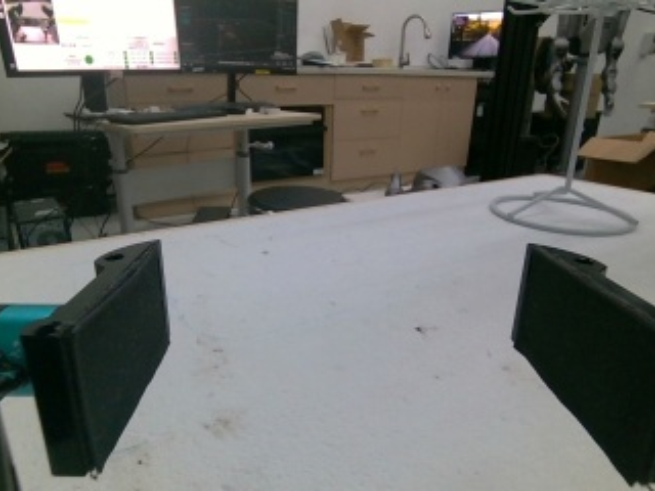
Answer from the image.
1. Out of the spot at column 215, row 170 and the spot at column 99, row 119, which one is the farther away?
The spot at column 215, row 170
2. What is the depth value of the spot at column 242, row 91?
Approx. 99.0 inches
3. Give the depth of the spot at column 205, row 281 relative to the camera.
Approx. 12.7 inches
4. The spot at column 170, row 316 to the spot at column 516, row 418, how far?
Approx. 7.7 inches
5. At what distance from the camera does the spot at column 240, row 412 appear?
Approx. 7.6 inches
